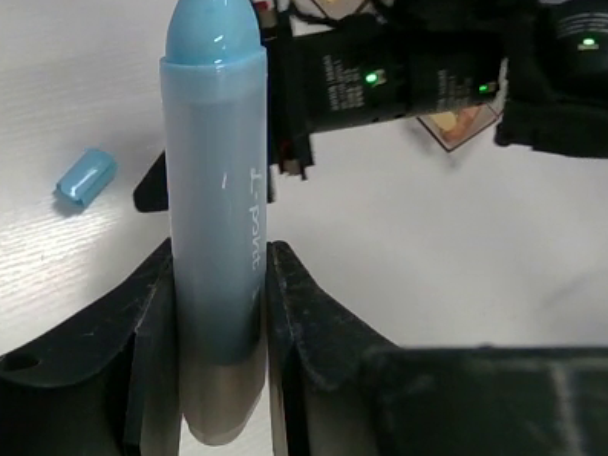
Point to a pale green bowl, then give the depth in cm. I can't find the pale green bowl in this picture.
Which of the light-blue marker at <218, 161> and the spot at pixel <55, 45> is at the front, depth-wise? Pretty sure it's the light-blue marker at <218, 161>.
